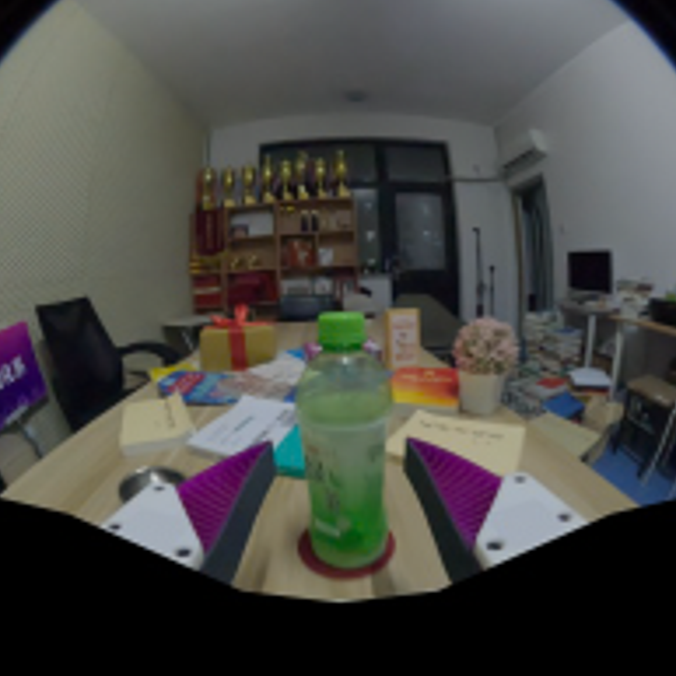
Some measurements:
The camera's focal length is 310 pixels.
<question>Depth estimate for the dark doorway at (415, 215), please. (in centimeters) Number only.</question>
<answer>331</answer>
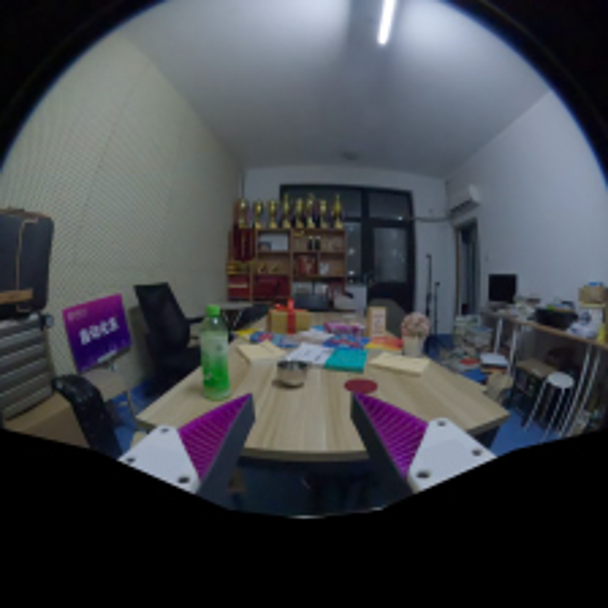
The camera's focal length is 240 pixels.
<question>Depth estimate for the green bottle at (215, 354), please. (in centimeters) Number only.</question>
<answer>46</answer>
